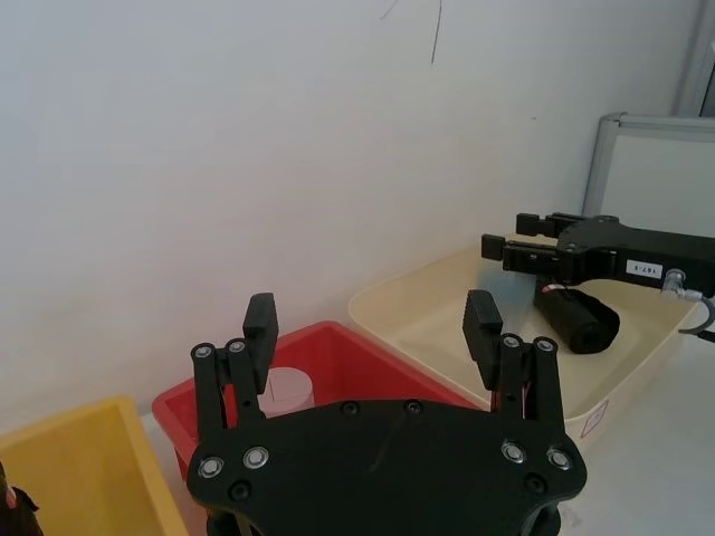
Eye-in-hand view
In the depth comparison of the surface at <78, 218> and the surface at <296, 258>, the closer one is the surface at <78, 218>.
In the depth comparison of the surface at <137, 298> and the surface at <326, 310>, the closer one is the surface at <137, 298>.
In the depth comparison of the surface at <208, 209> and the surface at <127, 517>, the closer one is the surface at <127, 517>.
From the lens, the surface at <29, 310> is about 328 millimetres away.
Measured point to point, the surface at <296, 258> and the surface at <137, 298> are 155 millimetres apart.
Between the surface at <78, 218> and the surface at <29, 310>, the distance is 79 millimetres.
